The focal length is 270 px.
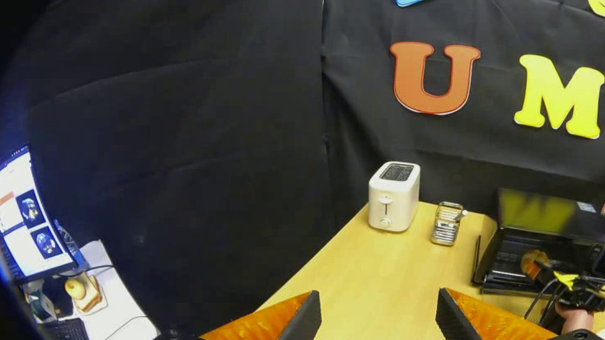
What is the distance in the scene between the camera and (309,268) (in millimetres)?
566

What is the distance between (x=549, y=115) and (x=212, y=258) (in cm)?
124.7

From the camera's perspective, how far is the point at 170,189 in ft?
2.162

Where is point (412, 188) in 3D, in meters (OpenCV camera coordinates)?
(0.283, 0.053, 0.636)

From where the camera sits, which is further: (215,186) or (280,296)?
(215,186)

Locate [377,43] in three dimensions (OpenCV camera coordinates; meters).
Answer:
(0.239, -0.536, 0.841)

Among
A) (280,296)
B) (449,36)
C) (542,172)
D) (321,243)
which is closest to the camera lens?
(280,296)

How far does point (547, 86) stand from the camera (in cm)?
55.4

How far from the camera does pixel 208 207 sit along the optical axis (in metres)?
0.749

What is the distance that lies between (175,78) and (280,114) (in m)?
0.380

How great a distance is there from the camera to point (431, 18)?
70.9cm

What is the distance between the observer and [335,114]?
1.002m

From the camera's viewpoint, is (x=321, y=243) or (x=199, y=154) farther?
(x=321, y=243)

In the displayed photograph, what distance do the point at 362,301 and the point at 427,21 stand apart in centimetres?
99.1

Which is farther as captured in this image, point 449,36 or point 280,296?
point 449,36

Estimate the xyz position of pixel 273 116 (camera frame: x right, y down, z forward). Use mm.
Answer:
(-101, -193, 837)

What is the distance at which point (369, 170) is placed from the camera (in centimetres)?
102.1

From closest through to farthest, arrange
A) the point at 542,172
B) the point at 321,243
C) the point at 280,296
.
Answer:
1. the point at 280,296
2. the point at 542,172
3. the point at 321,243

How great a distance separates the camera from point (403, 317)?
396 mm

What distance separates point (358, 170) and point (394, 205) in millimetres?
414

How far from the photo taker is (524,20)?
52.2 cm

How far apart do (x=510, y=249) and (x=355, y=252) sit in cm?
36.3

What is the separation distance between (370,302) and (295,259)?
624 mm
